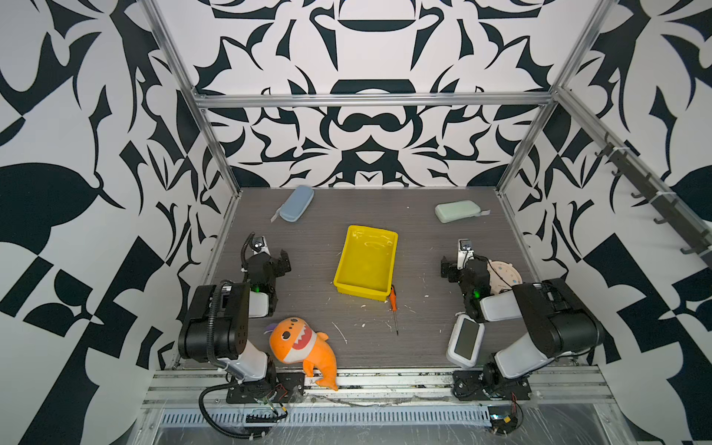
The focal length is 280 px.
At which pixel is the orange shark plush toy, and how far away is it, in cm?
(292, 341), 74.6 cm
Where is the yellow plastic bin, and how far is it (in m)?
(365, 270), 0.979 m
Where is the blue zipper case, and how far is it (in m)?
(293, 207), 1.139 m
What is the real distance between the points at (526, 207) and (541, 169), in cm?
16.1
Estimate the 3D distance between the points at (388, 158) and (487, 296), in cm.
65.2
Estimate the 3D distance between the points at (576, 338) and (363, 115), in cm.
86.7
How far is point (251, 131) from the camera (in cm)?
106.4
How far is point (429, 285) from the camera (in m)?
0.95
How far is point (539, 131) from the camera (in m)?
1.03
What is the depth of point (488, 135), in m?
1.08
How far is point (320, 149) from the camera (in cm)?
112.6
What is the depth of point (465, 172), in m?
1.23
